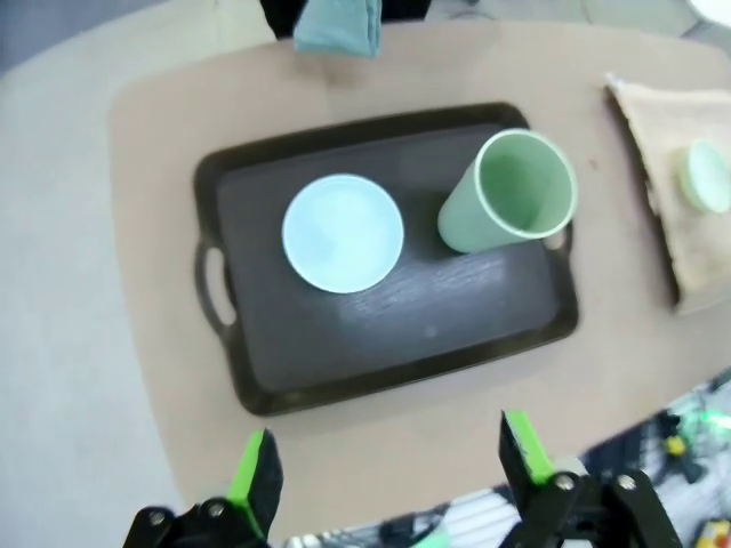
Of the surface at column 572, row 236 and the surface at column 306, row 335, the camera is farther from the surface at column 572, row 236.
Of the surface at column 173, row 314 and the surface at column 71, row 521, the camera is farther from the surface at column 71, row 521.
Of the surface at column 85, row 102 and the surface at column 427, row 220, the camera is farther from the surface at column 85, row 102.
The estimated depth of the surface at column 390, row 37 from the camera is 48.5cm.
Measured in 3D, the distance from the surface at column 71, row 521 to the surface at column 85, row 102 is 141.5cm.
